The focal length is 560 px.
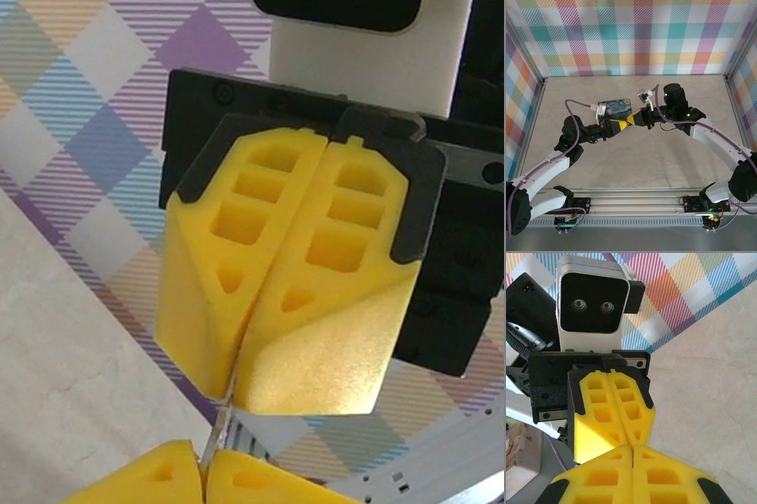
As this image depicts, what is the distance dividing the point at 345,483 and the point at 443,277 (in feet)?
1.175

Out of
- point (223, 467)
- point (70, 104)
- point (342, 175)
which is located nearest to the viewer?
point (223, 467)

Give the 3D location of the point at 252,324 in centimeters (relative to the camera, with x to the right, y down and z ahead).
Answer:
(0.0, 1.2, 9.2)

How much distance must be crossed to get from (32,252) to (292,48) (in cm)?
57.6

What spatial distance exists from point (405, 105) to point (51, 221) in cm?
70.7

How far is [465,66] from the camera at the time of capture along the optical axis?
20.6 centimetres

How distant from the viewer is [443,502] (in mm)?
421

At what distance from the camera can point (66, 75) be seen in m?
0.740

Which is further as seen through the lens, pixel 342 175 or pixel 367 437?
pixel 367 437

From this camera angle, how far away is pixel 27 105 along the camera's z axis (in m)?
0.753

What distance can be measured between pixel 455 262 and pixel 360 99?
52 millimetres

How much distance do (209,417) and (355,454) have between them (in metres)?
0.214

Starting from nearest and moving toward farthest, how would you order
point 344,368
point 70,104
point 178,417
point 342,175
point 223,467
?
point 223,467 → point 344,368 → point 342,175 → point 178,417 → point 70,104

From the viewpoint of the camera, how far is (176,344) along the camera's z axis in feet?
0.355

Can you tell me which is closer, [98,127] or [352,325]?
[352,325]

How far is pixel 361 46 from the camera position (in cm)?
14.8

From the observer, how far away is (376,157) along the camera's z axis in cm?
12.6

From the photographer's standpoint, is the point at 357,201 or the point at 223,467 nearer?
the point at 223,467

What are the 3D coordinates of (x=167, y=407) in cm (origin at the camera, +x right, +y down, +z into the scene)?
(-10.2, 18.9, 67.2)

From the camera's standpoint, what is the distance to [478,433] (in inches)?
17.35

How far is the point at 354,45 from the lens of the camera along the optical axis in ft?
0.486

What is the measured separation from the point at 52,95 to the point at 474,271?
710mm

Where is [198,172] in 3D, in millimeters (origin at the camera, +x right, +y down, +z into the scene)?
(-11, -17, 118)
